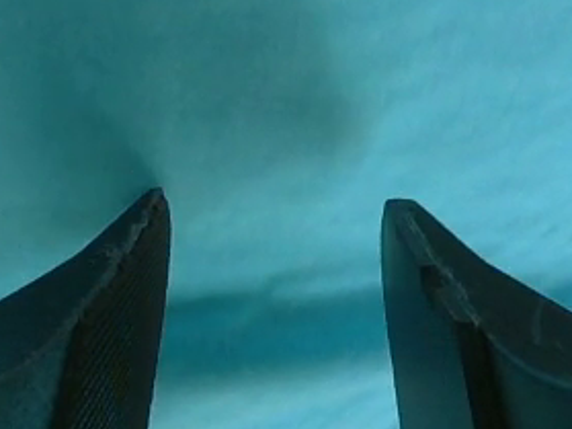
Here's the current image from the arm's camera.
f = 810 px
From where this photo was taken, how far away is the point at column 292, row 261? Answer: 17.8 cm
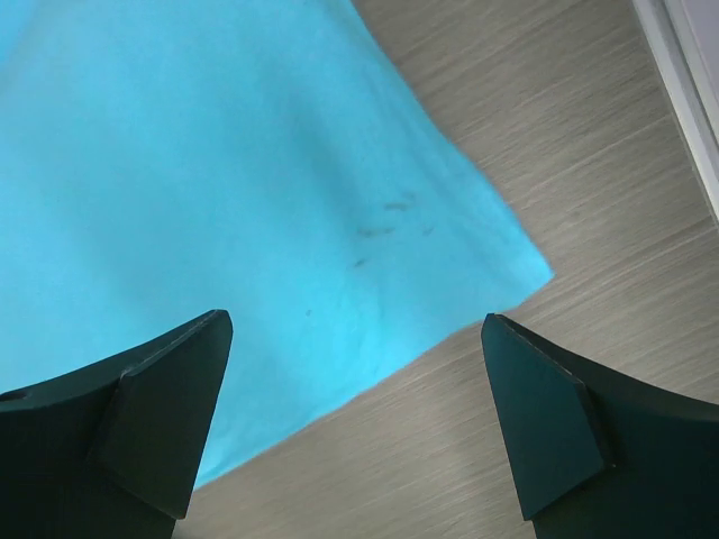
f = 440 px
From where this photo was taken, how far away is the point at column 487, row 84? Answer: 30.2 cm
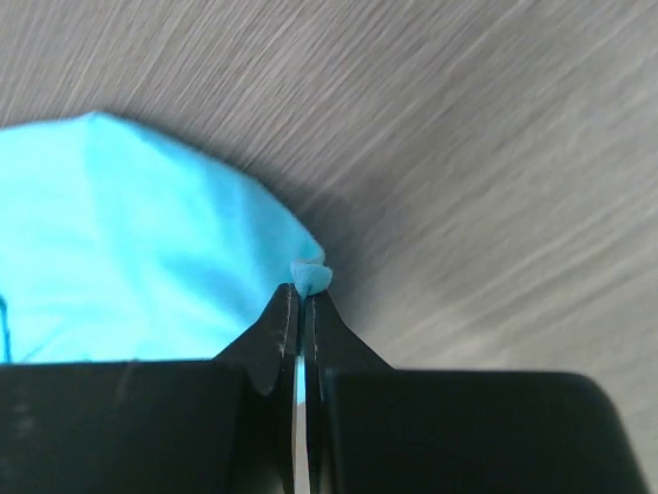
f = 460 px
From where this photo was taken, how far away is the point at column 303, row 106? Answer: 18.9 cm
